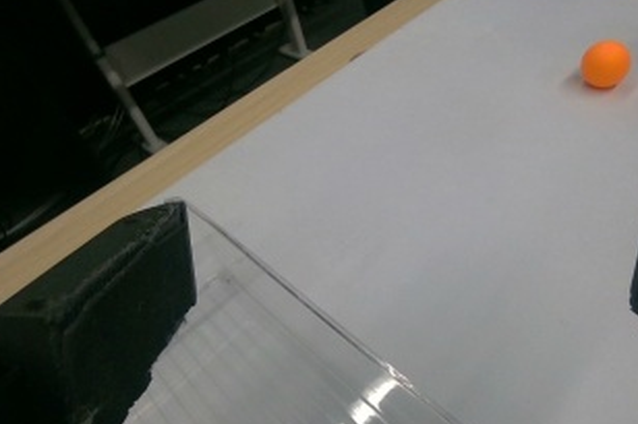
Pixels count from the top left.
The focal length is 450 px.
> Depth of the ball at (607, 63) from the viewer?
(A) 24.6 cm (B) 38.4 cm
B
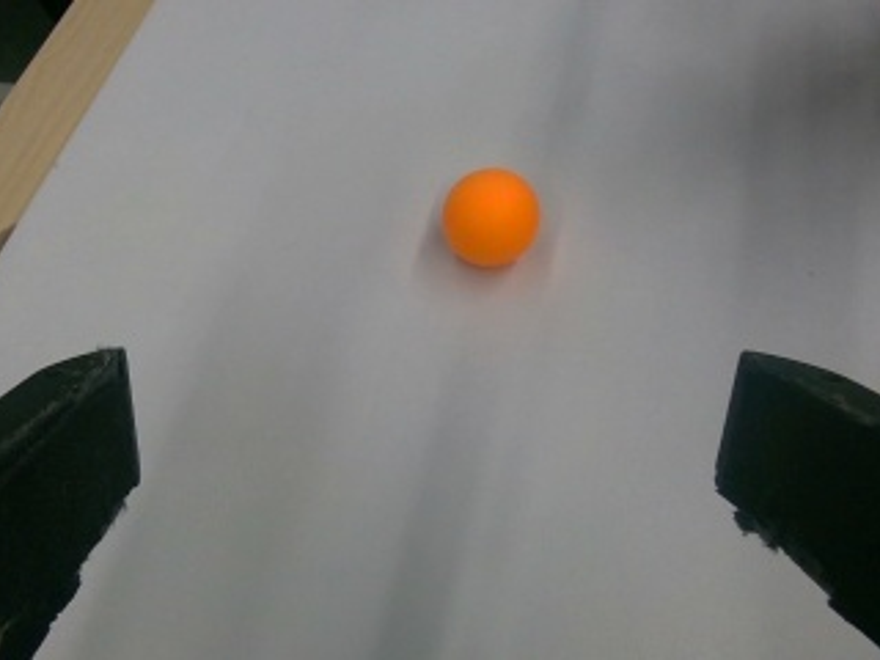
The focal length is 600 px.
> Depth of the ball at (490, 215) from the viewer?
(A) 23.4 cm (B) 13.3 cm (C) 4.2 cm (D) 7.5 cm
A
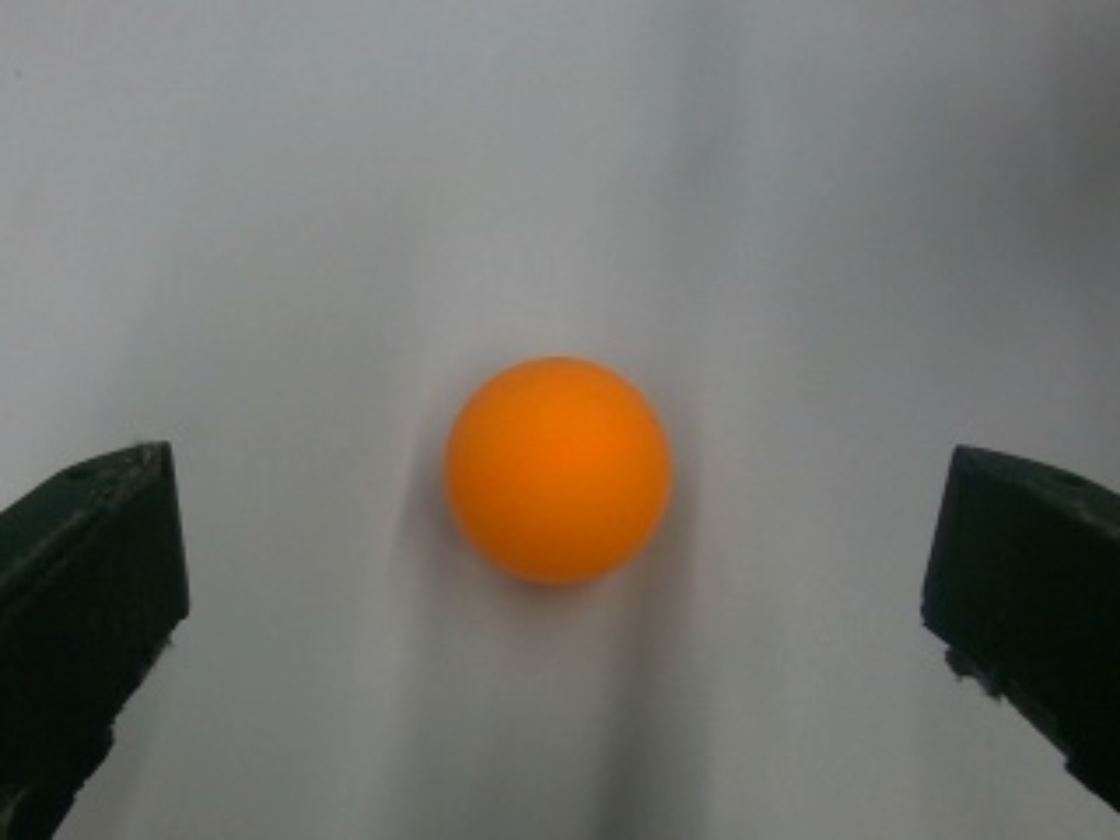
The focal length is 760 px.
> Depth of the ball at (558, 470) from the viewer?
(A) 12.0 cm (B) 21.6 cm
A
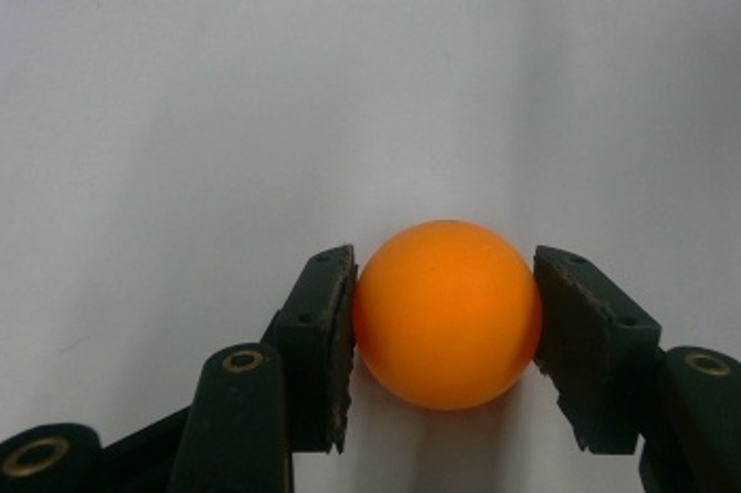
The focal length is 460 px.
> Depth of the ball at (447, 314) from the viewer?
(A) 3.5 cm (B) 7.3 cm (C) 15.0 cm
B
